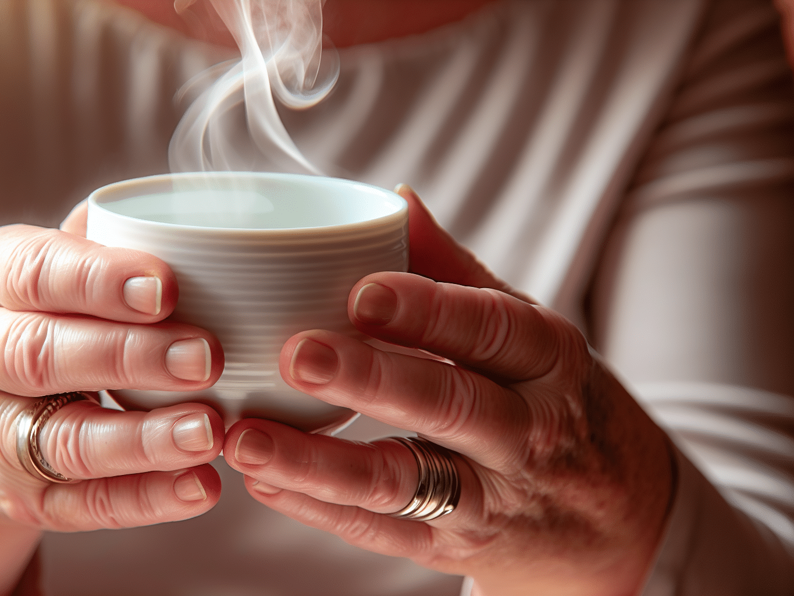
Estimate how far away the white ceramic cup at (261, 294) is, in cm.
59.4
